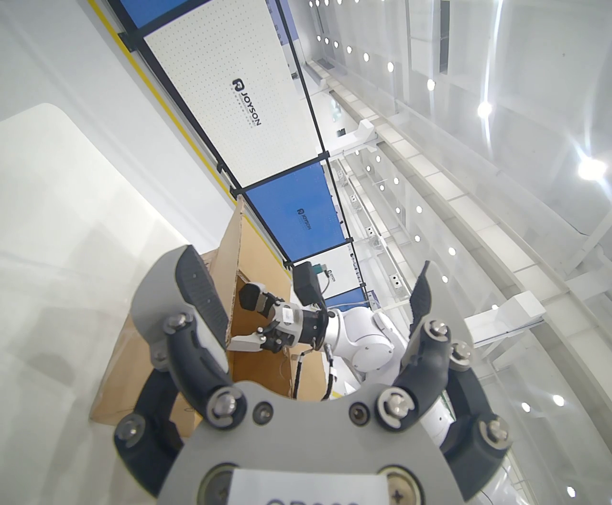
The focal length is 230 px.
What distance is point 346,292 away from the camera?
446.4cm

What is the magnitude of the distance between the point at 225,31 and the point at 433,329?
2.415 m

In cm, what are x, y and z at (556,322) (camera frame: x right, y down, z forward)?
(429.5, 122.5, 365.6)

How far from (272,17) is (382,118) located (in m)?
6.431

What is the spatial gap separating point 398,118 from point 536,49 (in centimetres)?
391.0

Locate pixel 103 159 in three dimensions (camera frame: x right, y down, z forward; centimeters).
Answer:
(-39.7, -17.8, 41.3)

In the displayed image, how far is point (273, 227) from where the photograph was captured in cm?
307.4

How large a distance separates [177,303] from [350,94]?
966.2 centimetres

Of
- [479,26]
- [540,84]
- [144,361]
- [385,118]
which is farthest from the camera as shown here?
[385,118]

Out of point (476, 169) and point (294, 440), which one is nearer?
point (294, 440)

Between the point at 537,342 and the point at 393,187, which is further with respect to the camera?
the point at 393,187

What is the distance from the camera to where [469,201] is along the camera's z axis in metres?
5.130

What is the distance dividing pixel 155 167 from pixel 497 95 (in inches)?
208.56

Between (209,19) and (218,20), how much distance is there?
69 mm

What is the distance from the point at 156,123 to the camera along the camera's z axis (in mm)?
1656

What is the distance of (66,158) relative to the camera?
0.343m

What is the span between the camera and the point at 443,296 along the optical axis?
0.098 m

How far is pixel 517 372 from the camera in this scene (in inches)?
192.23

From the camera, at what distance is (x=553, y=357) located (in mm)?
3905

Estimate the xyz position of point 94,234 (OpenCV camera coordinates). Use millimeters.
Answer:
(-354, -31, 356)

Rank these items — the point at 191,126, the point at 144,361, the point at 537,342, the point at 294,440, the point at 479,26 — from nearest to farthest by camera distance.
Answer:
the point at 294,440 → the point at 144,361 → the point at 191,126 → the point at 479,26 → the point at 537,342

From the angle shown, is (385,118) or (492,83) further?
(385,118)

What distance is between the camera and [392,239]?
24.136 ft
